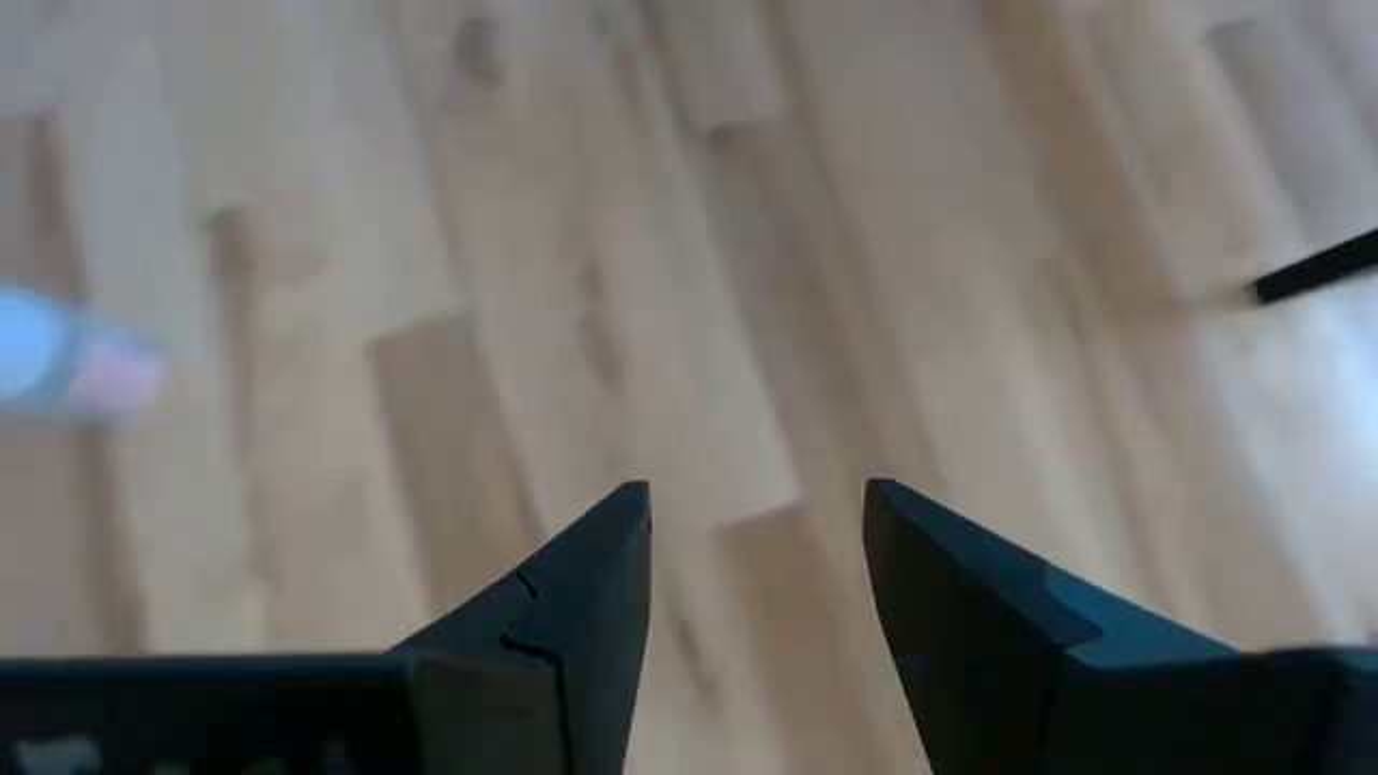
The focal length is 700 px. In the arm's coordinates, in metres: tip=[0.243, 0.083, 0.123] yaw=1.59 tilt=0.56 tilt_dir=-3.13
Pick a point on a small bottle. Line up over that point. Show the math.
Small bottle: pixel (78, 364)
Where the gripper would land: (730, 523)
Error right in the image ≈ -0.196 m
Error up in the image ≈ 0.046 m
Image right, in the arm's axes = (cos(yaw), sin(yaw)) = (cos(1.59), sin(1.59)) = (-0.019, 1.000)
Image up, in the arm's axes = (-sin(yaw), cos(yaw)) = (-1.000, -0.019)
Move = error right × image right + error up × image up = -0.196 × (-0.019, 1.000) + 0.046 × (-1.000, -0.019) = (-0.042, -0.197) m
Target = tip + move = (0.243, 0.083) + (-0.042, -0.197) = (0.201, -0.114) m
Distance to move = √((-0.042)² + (-0.197)²) = 0.201 m
Lined up to begin with (within 0.02 m)? 0.201 ≥ 0.02, so no
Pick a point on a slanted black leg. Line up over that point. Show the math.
Slanted black leg: pixel (1275, 287)
Where the gripper would land: (730, 523)
Error right in the image ≈ 0.205 m
Error up in the image ≈ 0.087 m
Image right, in the arm's axes = (cos(yaw), sin(yaw)) = (cos(1.59), sin(1.59)) = (-0.019, 1.000)
Image up, in the arm's axes = (-sin(yaw), cos(yaw)) = (-1.000, -0.019)
Move = error right × image right + error up × image up = 0.205 × (-0.019, 1.000) + 0.087 × (-1.000, -0.019) = (-0.091, 0.203) m
Target = tip + move = (0.243, 0.083) + (-0.091, 0.203) = (0.152, 0.286) m
Distance to move = √((-0.091)² + 0.203²) = 0.222 m
Lined up to begin with (within 0.02 m)? 0.222 ≥ 0.02, so no
